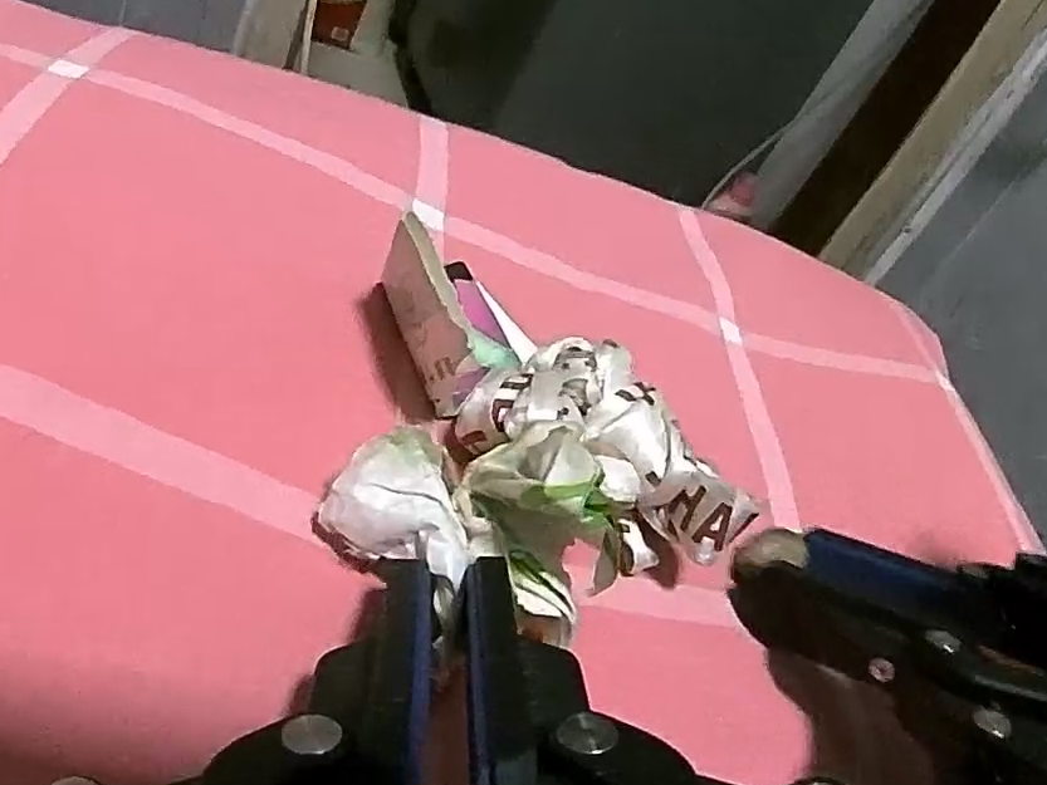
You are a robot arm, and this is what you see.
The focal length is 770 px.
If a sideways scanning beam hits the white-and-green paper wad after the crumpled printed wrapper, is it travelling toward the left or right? left
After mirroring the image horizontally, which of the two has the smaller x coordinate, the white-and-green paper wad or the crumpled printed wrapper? the crumpled printed wrapper
